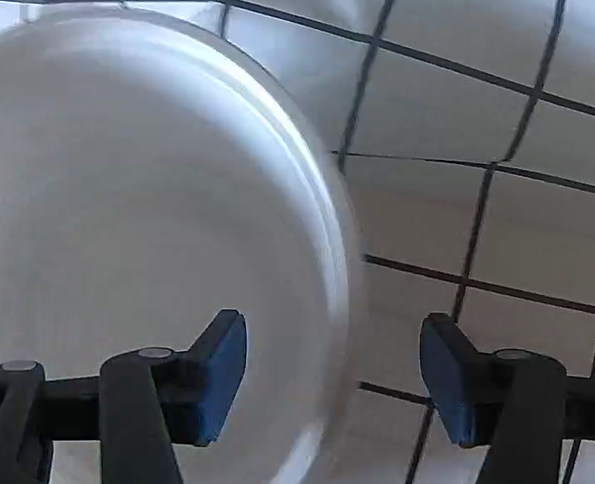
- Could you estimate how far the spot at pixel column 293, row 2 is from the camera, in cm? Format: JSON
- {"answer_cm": 17.7}
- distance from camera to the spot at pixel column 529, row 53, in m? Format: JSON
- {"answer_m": 0.159}
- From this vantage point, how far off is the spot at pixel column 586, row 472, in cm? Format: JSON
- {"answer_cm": 16.7}
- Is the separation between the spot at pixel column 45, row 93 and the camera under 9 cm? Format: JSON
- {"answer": false}
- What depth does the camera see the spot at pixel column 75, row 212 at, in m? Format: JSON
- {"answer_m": 0.149}
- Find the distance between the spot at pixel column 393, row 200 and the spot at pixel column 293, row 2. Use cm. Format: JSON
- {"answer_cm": 7.1}
